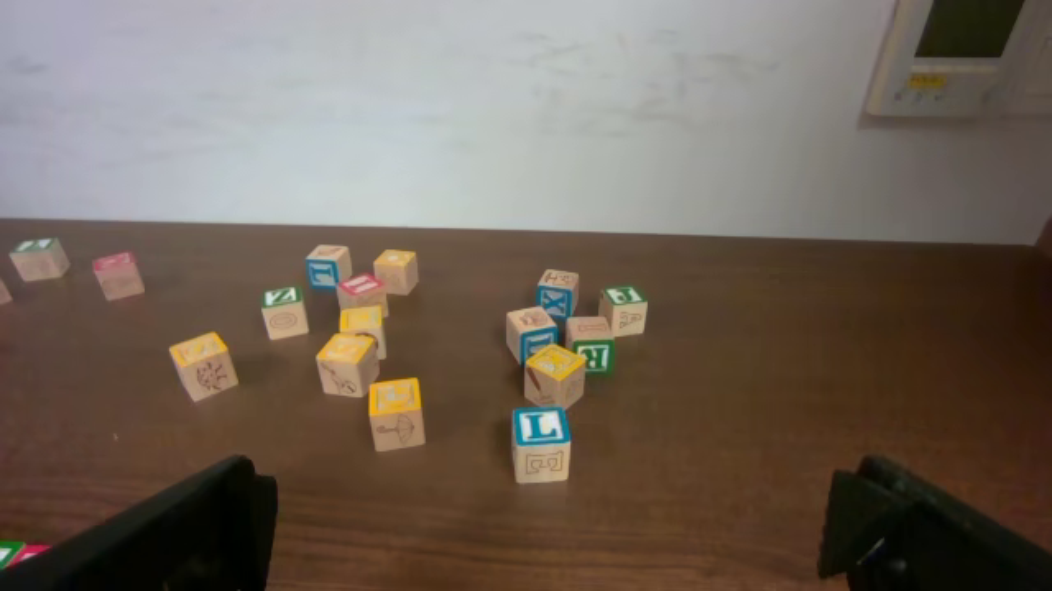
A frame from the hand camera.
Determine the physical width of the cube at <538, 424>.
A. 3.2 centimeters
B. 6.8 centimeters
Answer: A. 3.2 centimeters
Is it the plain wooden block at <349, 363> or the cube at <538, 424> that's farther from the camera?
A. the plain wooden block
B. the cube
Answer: A. the plain wooden block
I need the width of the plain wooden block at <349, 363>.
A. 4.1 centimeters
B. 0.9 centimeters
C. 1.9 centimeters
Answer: A. 4.1 centimeters
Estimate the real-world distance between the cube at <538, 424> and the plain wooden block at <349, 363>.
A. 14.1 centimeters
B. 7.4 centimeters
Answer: A. 14.1 centimeters
